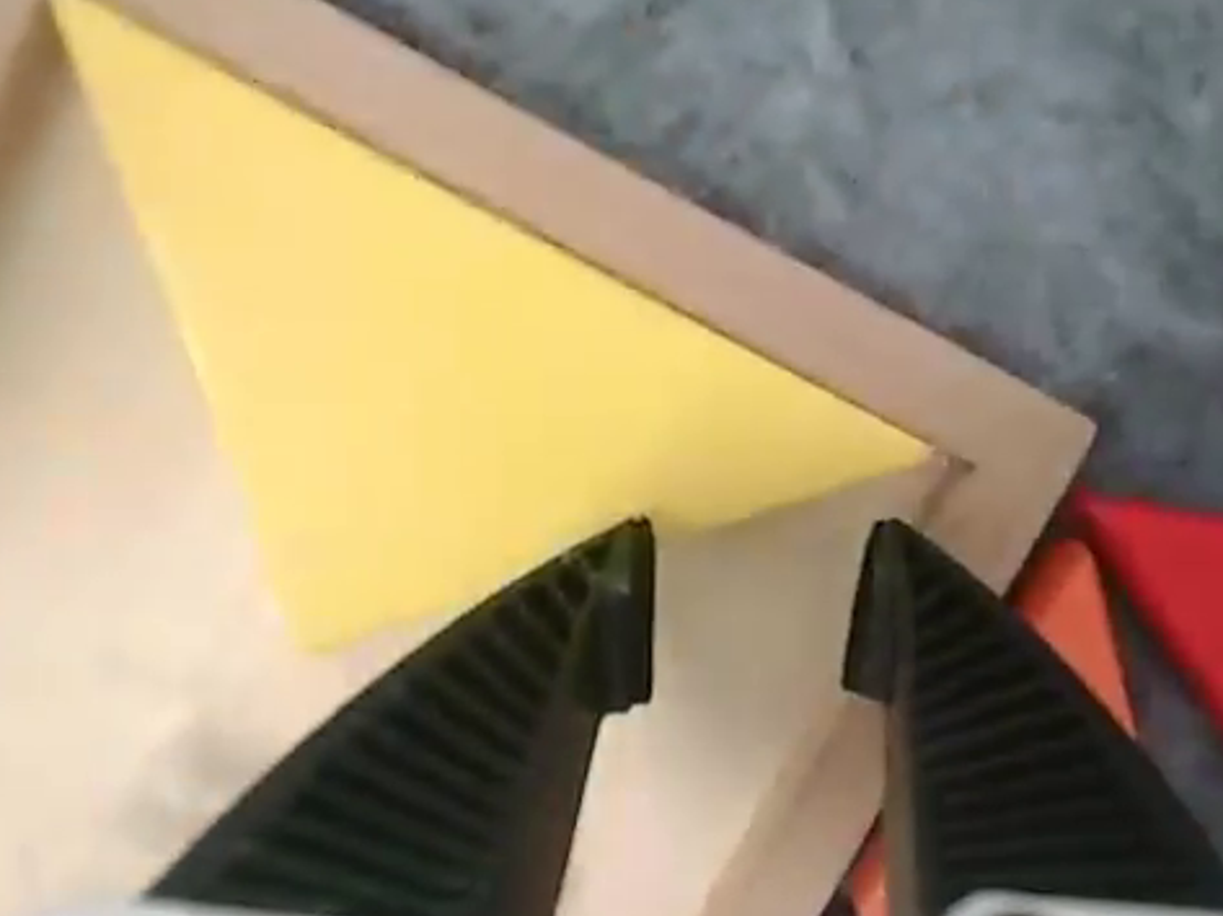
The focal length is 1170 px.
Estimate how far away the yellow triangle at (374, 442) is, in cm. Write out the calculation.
True size ≈ 4.6 cm
Edge pixels: (283, 614), (494, 217)
Apparent size = √((494 - 283)² + (614 - 217)²) = 450 px
Distance = focal length · true size / apparent size = 1170 · 4.6 / 450 = 12.0 cm
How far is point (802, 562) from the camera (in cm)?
12.6
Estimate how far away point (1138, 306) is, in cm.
12.7
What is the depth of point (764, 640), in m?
0.129
